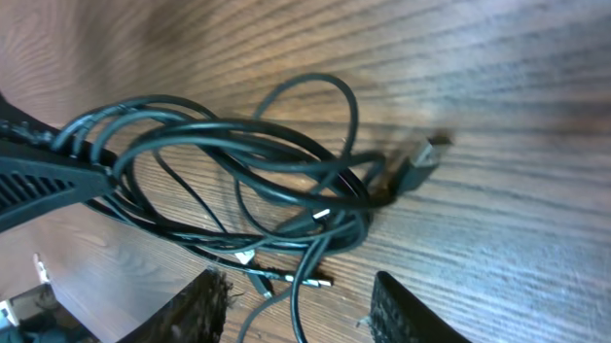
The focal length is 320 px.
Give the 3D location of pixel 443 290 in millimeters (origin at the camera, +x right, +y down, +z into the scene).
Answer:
(66, 57, 152)

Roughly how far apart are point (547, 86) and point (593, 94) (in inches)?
0.48

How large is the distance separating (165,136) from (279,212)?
99 mm

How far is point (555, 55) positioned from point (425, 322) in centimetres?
9.8

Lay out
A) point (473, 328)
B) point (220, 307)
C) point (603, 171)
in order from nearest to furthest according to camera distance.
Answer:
point (220, 307) → point (603, 171) → point (473, 328)

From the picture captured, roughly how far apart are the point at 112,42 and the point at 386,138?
0.254 meters

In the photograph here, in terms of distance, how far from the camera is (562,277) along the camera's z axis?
12.1 centimetres

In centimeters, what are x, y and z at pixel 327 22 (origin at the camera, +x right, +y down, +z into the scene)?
(1.0, -6.9, 14.6)

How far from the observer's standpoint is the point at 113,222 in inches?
15.21

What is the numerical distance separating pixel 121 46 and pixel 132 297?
1.101 ft

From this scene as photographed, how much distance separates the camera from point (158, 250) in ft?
1.090

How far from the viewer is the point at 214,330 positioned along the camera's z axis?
8.0 centimetres

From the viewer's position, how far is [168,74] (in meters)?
0.231

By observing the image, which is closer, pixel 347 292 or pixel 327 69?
pixel 327 69

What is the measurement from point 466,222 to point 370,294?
0.239 ft

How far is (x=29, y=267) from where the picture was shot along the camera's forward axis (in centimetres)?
73.5

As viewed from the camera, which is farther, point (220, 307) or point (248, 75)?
point (248, 75)

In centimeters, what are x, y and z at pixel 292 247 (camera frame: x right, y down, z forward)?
(-0.8, 4.6, 19.2)

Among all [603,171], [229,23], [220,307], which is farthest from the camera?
[229,23]

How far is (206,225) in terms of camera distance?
26.2cm

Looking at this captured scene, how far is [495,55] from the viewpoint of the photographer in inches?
4.43

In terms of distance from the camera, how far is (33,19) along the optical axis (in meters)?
0.354
